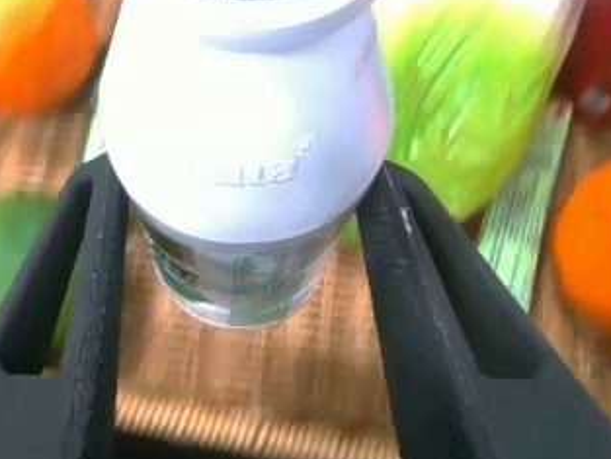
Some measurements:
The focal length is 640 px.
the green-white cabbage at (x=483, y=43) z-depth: 255 mm
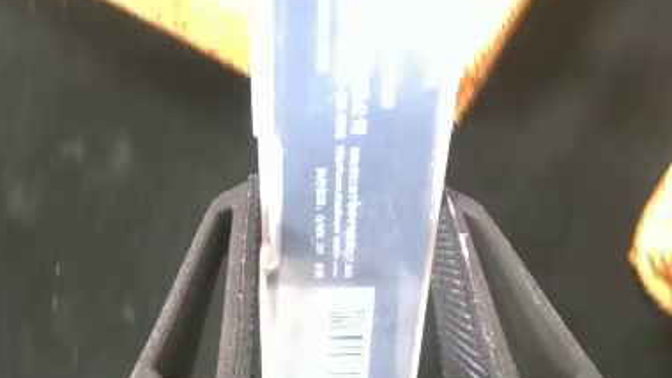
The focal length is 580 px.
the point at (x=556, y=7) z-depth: 262 mm
